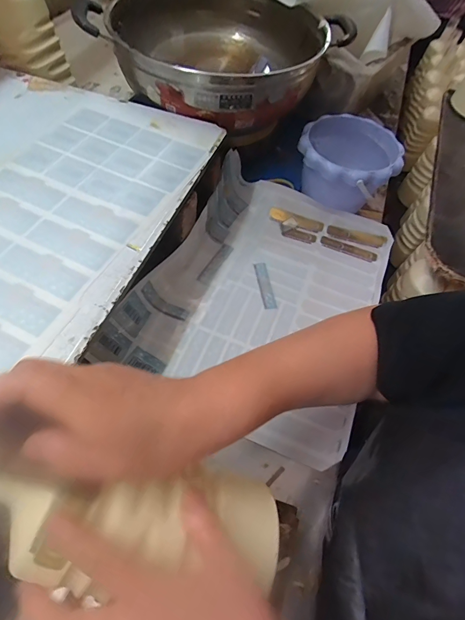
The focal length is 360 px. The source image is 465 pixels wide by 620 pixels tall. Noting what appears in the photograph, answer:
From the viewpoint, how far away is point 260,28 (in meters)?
0.643

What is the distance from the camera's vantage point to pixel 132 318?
0.456 metres

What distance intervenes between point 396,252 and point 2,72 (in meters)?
0.873

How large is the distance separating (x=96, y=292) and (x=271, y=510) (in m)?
0.252

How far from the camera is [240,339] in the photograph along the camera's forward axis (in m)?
0.475

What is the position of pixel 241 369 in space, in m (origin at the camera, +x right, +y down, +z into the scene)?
(0.007, 0.049, 0.293)

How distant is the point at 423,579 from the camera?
8.73 inches

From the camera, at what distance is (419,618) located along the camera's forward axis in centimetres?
21.5

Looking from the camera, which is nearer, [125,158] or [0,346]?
[0,346]

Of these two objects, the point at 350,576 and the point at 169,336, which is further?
the point at 169,336

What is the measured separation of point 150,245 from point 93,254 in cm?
5.9

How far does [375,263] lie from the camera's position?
0.570 m

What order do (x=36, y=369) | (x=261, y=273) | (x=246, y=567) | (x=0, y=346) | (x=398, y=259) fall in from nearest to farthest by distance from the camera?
(x=36, y=369)
(x=246, y=567)
(x=0, y=346)
(x=261, y=273)
(x=398, y=259)

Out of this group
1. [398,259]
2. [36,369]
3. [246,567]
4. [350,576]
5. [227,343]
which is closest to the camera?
[36,369]

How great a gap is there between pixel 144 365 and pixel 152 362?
11 mm

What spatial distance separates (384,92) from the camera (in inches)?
36.47

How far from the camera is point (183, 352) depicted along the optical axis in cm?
46.5

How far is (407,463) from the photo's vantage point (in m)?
0.255

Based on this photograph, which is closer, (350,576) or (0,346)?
(350,576)

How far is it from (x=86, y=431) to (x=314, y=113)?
75.3cm

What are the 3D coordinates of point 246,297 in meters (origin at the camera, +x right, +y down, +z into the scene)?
(0.021, -0.018, 0.518)

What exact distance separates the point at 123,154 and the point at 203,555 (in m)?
0.445

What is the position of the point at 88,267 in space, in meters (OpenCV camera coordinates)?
(-0.148, -0.043, 0.367)
